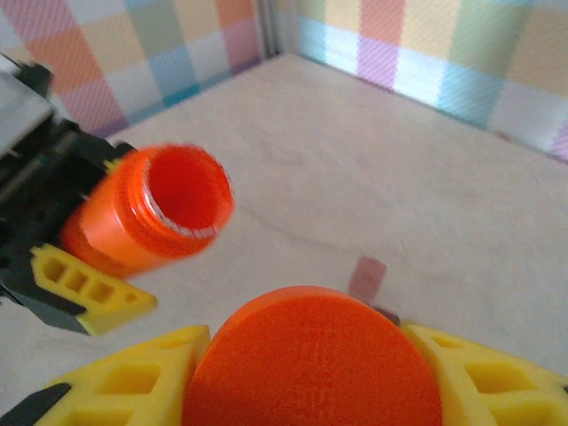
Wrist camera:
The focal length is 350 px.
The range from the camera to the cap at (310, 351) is 6.5 centimeters.
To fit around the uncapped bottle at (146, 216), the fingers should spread 4.8 centimeters.
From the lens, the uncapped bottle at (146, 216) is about 13.2 centimeters away.
